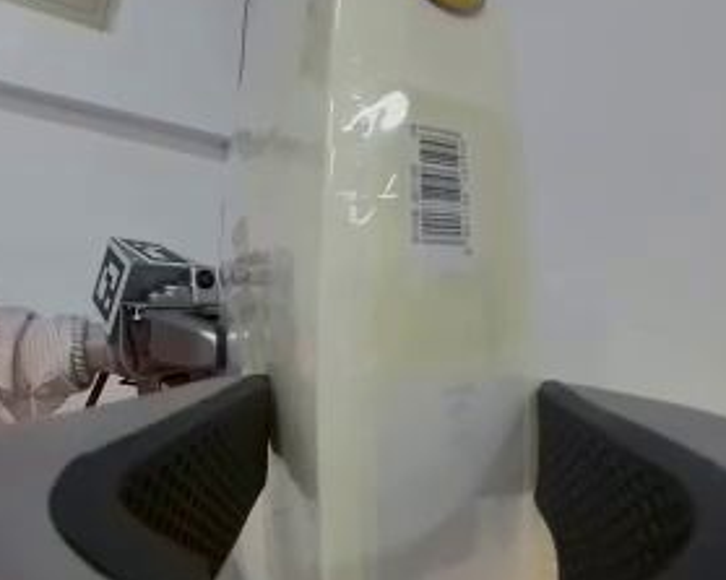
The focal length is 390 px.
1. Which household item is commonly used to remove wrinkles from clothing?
An iron
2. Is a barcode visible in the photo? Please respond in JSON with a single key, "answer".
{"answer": "yes"}
3. What's the z-distance of the spot at pixel [386, 292] from the camera?
9.4 cm
4. Report the depth value at the surface at [422, 48].
8.7 cm
5. Based on this photo, what's the distance between the surface at [196, 183] and the spot at pixel [386, 292]?
100.0 cm
6. Is it more than 20 cm from the camera to the surface at [383, 435]?
no
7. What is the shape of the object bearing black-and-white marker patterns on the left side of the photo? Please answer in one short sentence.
The object bearing the marker patterns is shaped like a cube.
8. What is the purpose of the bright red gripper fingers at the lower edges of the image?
The fingers are dark grey, not red.
